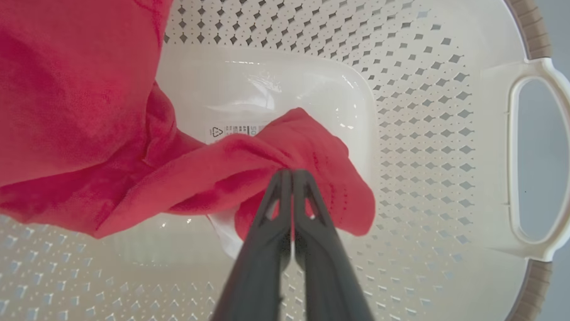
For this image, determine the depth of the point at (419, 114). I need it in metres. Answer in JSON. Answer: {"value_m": 0.209}
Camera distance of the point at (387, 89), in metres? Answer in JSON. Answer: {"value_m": 0.225}
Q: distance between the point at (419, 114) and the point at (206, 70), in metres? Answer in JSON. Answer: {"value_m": 0.163}
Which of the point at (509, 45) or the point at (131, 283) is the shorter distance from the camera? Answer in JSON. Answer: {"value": "point at (509, 45)"}
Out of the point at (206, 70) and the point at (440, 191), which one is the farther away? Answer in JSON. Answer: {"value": "point at (206, 70)"}
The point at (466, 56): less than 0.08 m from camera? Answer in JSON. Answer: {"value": false}
